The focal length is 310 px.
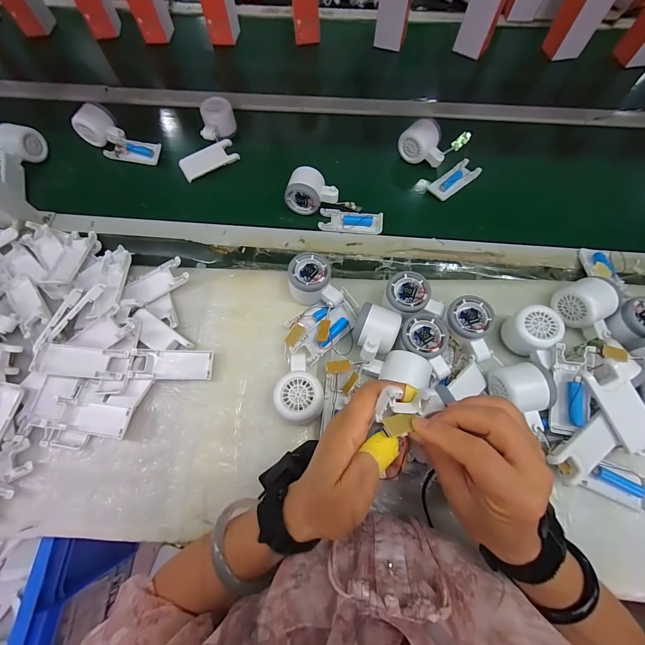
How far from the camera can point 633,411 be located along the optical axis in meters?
0.342

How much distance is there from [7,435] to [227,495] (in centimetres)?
28.0

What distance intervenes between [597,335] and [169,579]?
564mm

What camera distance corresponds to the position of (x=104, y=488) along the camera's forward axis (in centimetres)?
36.5

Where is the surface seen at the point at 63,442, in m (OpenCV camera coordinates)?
(-0.321, 0.148, 0.381)

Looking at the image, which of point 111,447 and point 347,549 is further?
point 111,447

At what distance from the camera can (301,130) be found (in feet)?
3.177

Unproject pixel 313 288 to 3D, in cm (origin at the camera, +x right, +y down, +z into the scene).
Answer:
(-1.3, -4.6, 41.1)

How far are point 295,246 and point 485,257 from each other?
301 mm

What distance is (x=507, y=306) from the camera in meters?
0.444

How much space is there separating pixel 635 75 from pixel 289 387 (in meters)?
1.006

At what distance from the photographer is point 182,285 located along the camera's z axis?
1.513 feet

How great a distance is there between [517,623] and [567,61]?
102.4cm

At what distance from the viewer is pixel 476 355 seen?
1.301 feet

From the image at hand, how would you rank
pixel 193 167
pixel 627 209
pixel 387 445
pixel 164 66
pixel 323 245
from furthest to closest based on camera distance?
pixel 627 209
pixel 164 66
pixel 193 167
pixel 323 245
pixel 387 445

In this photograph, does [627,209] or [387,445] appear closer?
[387,445]

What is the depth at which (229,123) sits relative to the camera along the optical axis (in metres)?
0.585

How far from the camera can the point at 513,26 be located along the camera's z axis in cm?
74.6

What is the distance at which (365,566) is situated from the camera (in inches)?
10.07

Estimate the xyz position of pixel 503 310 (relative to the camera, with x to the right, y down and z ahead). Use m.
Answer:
(0.260, -0.017, 0.441)

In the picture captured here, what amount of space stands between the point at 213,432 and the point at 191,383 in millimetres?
72

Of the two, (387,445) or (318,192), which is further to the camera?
(318,192)

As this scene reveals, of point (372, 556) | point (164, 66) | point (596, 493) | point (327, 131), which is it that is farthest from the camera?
point (327, 131)
